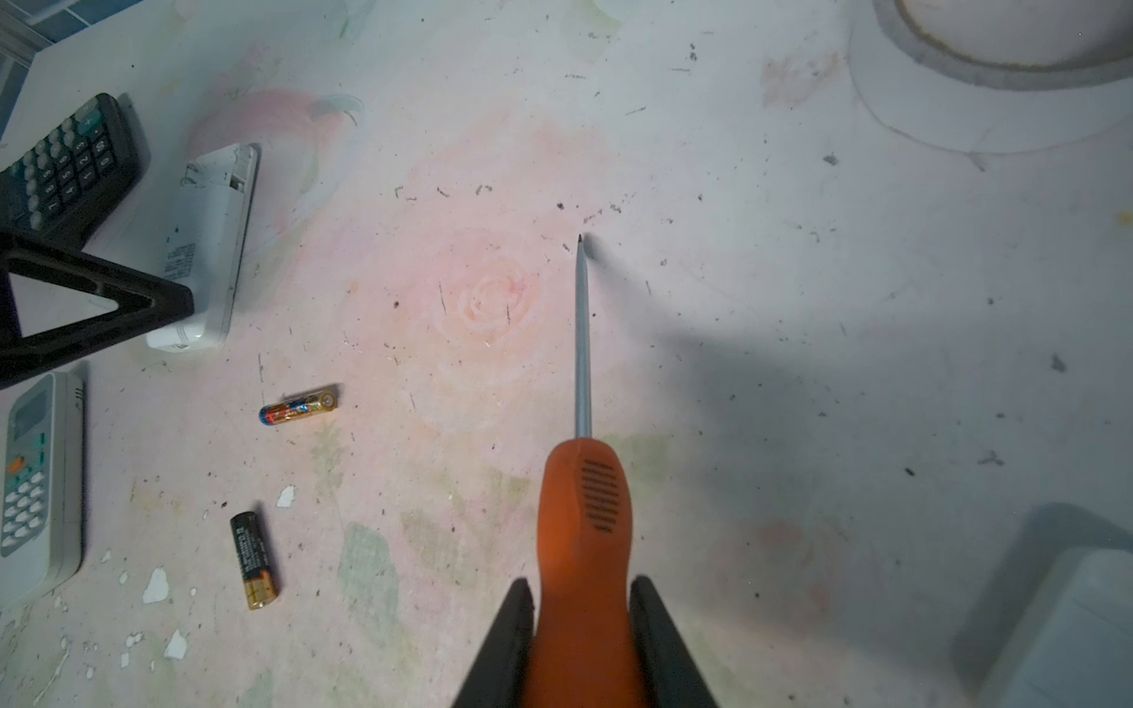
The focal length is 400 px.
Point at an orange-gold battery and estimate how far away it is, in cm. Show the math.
Position in the image: (245, 524)
Opposite edges: (242, 513), (263, 606)
Span in the image = sqrt((263 - 242)^2 + (606 - 513)^2) = 95 px
Actual span: about 4.4 cm
Distance from the camera = focal length * actual span / span in the image = 400 * 4.4 / 95 = 18.5 cm
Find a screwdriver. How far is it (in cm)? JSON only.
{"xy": [584, 665], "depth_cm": 6.5}
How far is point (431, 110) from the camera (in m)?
0.226
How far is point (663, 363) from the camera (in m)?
0.154
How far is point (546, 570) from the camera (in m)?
0.076
